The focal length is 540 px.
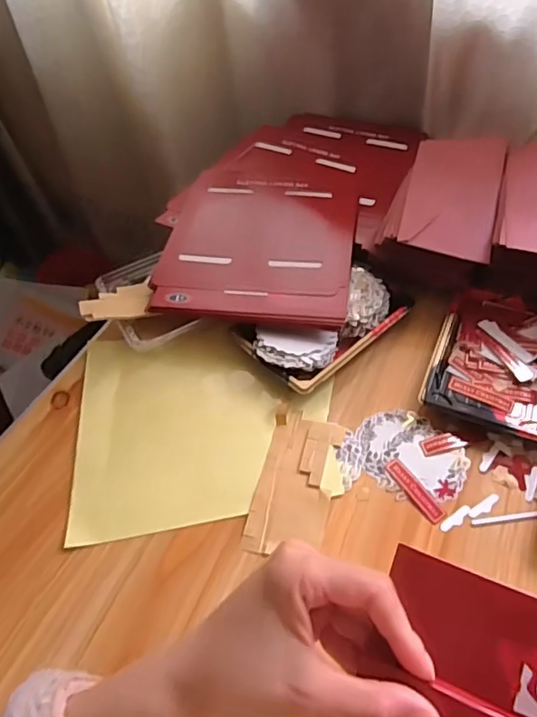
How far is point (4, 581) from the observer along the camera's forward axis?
434 mm

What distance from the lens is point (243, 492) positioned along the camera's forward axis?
1.503ft

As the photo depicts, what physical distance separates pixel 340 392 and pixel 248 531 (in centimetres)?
15.4

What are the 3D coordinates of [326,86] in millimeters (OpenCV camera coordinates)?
(87, -409, 780)

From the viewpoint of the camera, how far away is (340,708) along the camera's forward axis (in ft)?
0.850

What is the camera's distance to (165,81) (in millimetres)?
817

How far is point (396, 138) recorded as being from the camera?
740 millimetres

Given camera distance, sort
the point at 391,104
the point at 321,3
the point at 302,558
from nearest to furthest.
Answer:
the point at 302,558
the point at 321,3
the point at 391,104

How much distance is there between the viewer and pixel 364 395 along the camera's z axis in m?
0.512

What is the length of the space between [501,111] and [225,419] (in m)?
0.516

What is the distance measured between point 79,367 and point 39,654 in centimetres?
25.6

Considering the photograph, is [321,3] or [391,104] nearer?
[321,3]

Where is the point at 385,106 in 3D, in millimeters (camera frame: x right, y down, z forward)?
(176, -381, 783)

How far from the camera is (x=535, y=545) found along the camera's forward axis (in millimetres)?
409

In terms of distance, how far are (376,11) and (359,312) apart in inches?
16.60

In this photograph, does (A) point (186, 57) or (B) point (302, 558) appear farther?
(A) point (186, 57)

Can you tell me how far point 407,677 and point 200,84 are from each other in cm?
84.4

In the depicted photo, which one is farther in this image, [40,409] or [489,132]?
[489,132]

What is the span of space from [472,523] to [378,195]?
406 mm

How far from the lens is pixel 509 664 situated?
0.868ft

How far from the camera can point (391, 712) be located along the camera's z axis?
0.253 metres

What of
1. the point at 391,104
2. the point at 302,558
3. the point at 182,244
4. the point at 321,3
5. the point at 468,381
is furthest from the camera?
the point at 391,104

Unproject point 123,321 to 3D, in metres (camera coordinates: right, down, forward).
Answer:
(-0.145, -0.038, 0.554)
